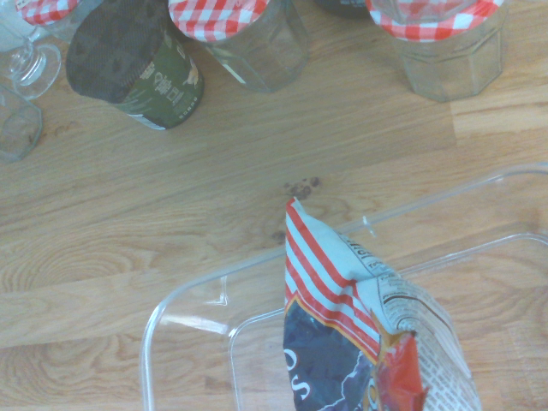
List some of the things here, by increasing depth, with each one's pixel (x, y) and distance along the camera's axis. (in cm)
- clear plastic container: [461, 65], 32.2 cm
- clear plastic container: [479, 247], 32.8 cm
- clear drinking glass: [271, 51], 38.8 cm
- glass jar: [62, 26], 45.0 cm
- clear drinking glass: [20, 121], 51.4 cm
- clear drinking glass: [32, 69], 55.7 cm

